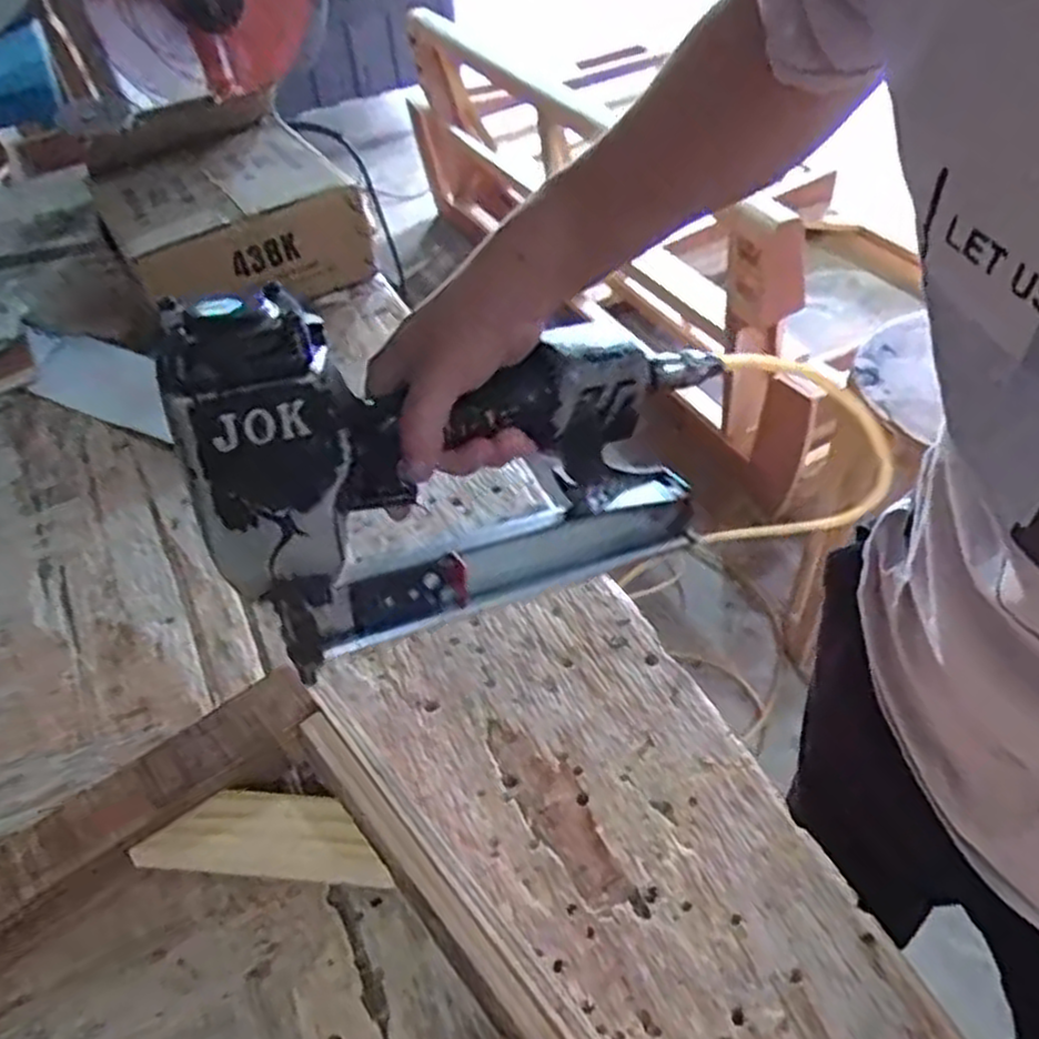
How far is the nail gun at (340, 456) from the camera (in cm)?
45.2
